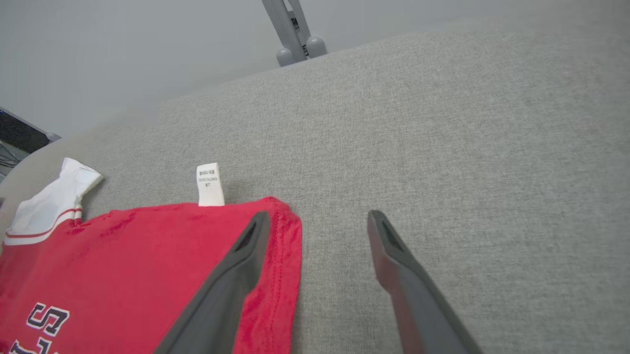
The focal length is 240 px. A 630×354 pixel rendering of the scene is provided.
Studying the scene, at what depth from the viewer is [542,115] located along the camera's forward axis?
6.03 inches

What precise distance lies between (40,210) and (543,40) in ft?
1.834

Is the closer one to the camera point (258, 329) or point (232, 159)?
point (258, 329)

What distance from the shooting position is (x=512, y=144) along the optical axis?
0.150 meters

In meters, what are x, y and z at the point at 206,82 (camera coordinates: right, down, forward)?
(-0.271, -0.285, 0.604)

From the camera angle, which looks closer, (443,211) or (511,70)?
(443,211)

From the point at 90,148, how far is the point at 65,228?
17.2 centimetres

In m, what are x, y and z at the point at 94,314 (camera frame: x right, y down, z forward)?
(-0.175, 0.095, 0.186)

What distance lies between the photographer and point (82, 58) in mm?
563

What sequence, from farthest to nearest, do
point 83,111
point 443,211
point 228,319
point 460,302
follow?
point 83,111, point 443,211, point 460,302, point 228,319

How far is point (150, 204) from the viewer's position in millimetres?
227

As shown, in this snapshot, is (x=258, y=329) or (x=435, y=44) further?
(x=435, y=44)

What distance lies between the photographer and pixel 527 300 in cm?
11.2

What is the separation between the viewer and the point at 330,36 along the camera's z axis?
19.62 inches

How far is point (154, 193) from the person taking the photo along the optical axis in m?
0.233

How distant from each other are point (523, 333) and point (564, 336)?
0.016 m

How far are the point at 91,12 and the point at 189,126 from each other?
473 mm

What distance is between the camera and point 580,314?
0.103 m

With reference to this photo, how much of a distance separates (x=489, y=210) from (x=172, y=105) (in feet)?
1.256

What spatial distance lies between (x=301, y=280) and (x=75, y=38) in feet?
2.524

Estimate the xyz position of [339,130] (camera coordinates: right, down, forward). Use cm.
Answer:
(2.1, -5.5, 19.9)

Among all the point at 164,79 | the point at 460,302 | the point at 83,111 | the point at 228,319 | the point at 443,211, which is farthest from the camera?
the point at 83,111

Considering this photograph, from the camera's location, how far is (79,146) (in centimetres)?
37.8
